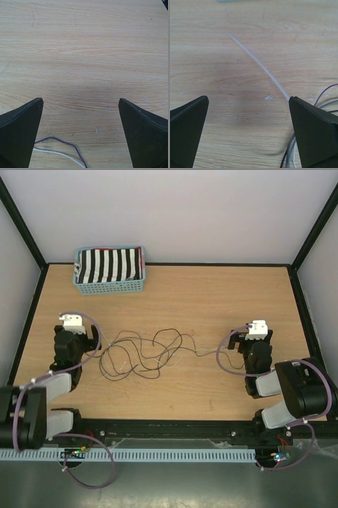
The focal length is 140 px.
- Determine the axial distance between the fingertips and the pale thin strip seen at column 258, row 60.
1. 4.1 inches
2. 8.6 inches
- 1
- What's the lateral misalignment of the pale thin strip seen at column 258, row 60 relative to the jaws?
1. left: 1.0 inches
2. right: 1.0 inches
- 2
